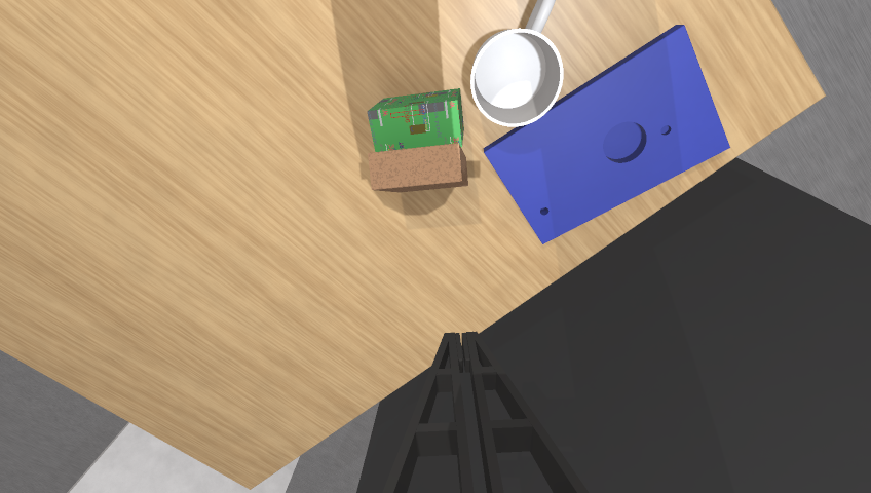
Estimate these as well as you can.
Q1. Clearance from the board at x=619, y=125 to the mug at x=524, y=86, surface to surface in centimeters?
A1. 1.4

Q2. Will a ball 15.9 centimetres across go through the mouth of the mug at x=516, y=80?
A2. nope

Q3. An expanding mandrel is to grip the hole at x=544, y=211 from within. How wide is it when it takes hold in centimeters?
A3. 1.0

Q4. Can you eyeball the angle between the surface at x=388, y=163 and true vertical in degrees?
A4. 68

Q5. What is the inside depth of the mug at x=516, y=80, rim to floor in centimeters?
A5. 7.3

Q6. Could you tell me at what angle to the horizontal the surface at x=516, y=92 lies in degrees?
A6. 0

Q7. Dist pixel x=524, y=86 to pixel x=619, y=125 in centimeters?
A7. 11.2

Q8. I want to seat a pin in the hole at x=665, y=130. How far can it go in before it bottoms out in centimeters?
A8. 0.6

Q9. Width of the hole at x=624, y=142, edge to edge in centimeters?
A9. 4.4

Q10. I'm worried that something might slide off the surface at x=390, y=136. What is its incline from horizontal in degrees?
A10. 0

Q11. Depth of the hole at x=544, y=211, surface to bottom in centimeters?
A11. 1.7

